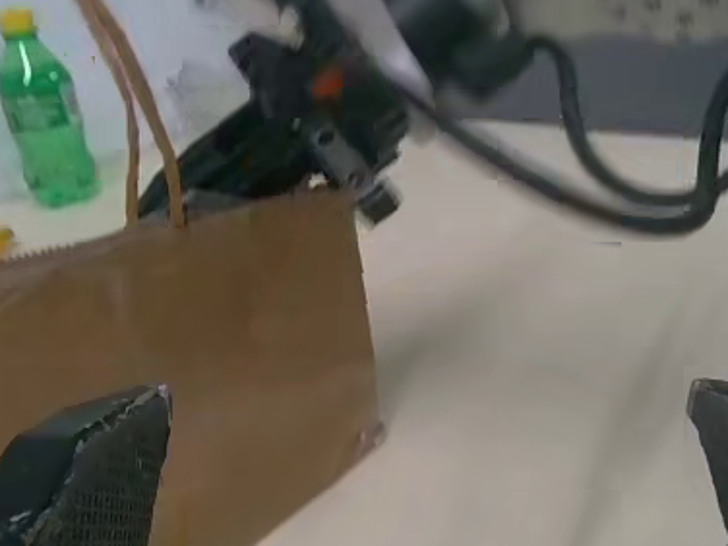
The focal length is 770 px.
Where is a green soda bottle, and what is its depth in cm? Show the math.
Location: (35, 84)
Opposite edges: (14, 7), (67, 203)
Apparent span = √((67 - 14)² + (203 - 7)²) = 203 px
Actual span ≈ 16.0 cm
Depth = focal length · actual span / apparent span = 770 · 16.0 / 203 = 60.7 cm
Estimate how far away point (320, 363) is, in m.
0.29
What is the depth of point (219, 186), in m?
0.28
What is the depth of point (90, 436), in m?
0.08
